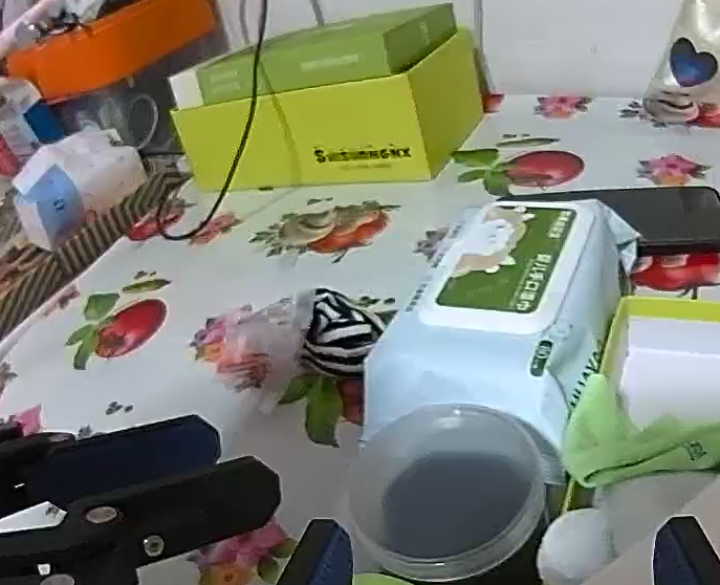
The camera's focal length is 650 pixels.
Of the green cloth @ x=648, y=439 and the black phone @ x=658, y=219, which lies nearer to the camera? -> The green cloth
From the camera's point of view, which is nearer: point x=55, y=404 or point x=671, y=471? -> Point x=671, y=471
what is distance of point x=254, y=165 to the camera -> 23.9 in
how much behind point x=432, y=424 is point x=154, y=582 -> 2.0 in
